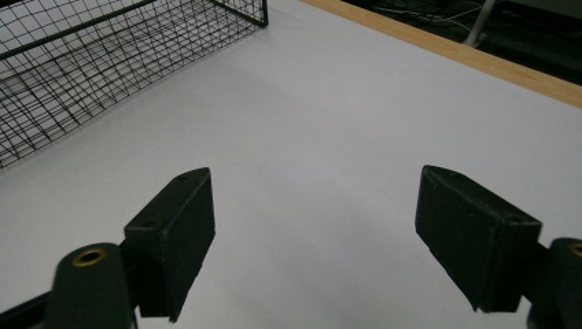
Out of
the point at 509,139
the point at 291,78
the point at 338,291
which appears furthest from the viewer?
the point at 291,78

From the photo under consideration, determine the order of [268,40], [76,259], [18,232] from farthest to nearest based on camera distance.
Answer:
1. [268,40]
2. [18,232]
3. [76,259]

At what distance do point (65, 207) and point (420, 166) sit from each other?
11.08 inches

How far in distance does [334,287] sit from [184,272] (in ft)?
0.448

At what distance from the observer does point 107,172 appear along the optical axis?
0.245m

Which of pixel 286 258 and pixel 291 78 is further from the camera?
pixel 291 78

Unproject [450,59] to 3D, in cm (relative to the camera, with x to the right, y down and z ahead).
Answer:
(19.3, -12.6, 35.7)

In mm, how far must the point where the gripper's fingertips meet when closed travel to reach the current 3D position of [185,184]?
47

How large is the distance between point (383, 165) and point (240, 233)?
0.418 ft

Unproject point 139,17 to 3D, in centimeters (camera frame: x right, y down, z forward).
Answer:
(-20.8, -20.3, 40.8)

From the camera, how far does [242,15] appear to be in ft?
1.288

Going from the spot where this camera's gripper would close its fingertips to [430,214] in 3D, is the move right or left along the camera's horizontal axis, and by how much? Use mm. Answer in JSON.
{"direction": "right", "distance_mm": 35}

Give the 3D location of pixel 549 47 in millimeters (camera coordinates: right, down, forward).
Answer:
(1266, -573, 1449)

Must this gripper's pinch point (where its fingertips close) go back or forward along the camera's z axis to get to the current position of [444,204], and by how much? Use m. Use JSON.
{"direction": "back", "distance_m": 0.027}

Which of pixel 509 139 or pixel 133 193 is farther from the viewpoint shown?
pixel 509 139

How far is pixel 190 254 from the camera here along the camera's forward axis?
0.078m

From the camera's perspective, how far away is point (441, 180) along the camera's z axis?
88 millimetres

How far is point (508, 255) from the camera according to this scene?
6.7cm

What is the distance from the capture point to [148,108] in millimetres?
290

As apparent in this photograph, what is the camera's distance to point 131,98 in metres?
0.300

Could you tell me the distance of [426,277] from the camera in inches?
7.58

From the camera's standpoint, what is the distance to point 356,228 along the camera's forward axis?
214 mm

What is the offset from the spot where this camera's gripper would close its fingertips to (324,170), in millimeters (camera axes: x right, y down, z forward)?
(19, -1, 132)

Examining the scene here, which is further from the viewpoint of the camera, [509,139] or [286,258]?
[509,139]

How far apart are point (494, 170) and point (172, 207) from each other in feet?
0.852

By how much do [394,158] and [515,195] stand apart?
3.68 inches

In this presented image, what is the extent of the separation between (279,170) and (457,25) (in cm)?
180.2
